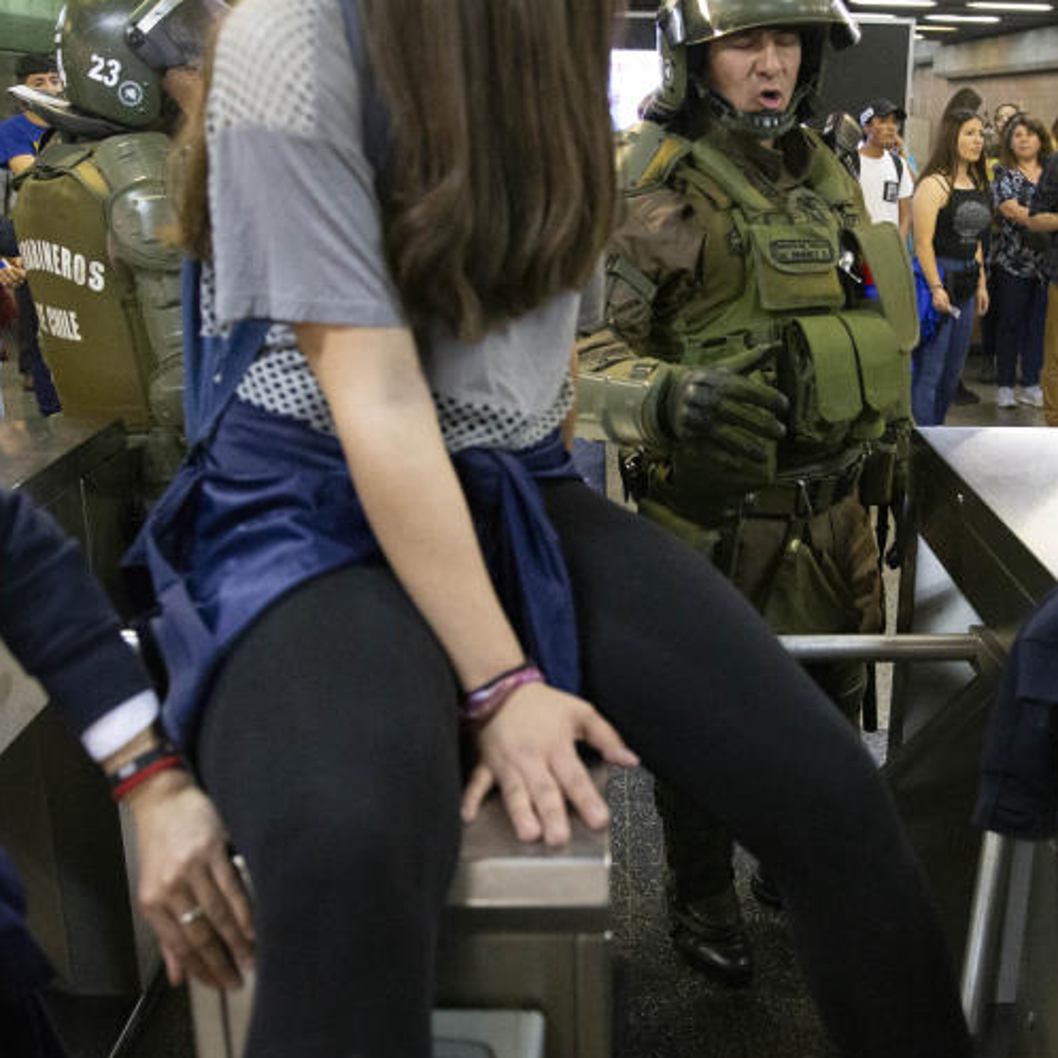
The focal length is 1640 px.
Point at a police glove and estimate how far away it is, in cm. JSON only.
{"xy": [723, 411], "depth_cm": 238.2}
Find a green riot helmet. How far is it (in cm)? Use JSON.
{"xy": [746, 5], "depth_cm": 255.4}
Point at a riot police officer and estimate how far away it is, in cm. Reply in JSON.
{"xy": [751, 340], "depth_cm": 260.2}
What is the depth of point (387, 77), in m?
1.499
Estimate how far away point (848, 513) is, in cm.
276.1
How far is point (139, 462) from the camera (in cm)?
254.8
